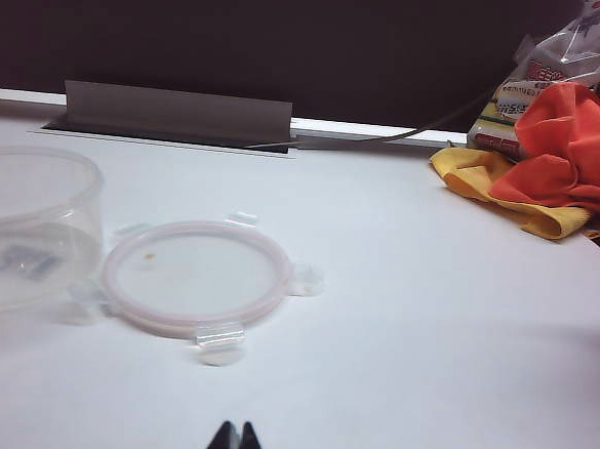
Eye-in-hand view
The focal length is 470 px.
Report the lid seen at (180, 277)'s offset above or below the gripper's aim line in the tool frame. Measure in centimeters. down by 14.7
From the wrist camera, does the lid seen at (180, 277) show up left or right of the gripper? left
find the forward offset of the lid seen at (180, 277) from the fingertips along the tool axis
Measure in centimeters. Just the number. 25.7
